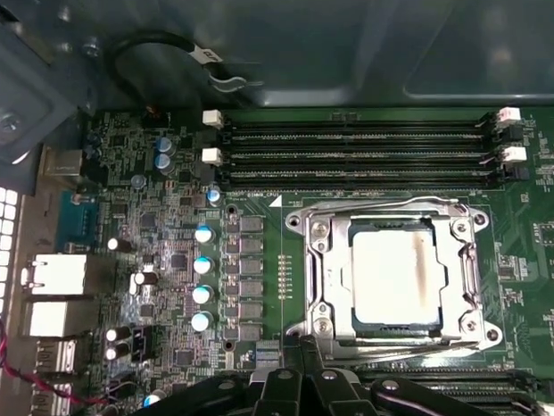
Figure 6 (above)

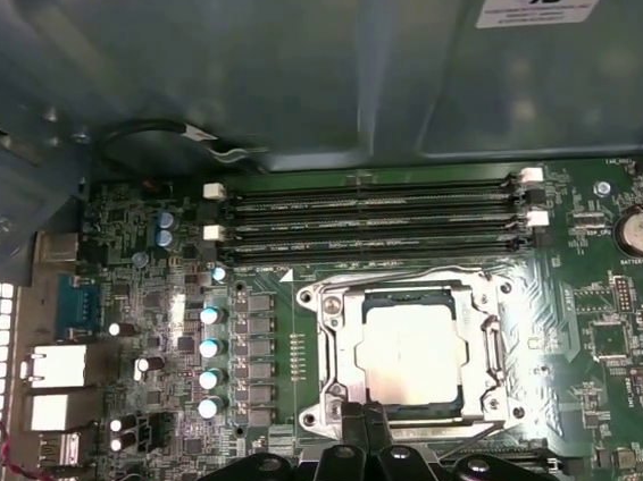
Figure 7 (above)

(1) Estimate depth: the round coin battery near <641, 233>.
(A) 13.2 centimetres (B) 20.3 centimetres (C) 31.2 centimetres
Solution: B
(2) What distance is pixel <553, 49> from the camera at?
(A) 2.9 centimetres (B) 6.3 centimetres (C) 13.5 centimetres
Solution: C
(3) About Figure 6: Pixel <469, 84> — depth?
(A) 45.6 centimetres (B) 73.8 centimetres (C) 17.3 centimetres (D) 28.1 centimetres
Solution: C
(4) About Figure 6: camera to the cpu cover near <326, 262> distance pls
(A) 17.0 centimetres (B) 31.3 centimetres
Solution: A
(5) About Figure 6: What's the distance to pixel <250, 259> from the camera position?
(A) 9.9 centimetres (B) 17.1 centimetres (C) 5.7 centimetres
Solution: B
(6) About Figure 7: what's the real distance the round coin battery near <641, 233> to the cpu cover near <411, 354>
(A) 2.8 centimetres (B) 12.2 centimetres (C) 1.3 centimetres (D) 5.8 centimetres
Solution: B
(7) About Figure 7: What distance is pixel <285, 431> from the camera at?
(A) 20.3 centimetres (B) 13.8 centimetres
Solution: A
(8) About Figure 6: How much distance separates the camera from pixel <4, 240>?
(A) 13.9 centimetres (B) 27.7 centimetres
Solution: A
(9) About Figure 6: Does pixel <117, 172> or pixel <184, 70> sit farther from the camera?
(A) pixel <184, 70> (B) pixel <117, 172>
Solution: B
